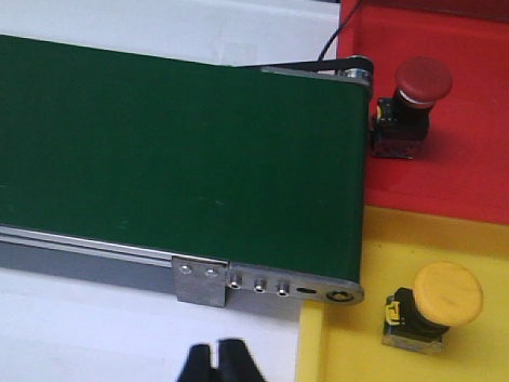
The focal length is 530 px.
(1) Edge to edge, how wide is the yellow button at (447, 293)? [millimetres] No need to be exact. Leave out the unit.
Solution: 36
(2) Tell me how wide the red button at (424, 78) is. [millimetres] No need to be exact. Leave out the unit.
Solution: 36
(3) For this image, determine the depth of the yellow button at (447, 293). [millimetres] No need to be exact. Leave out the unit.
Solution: 296
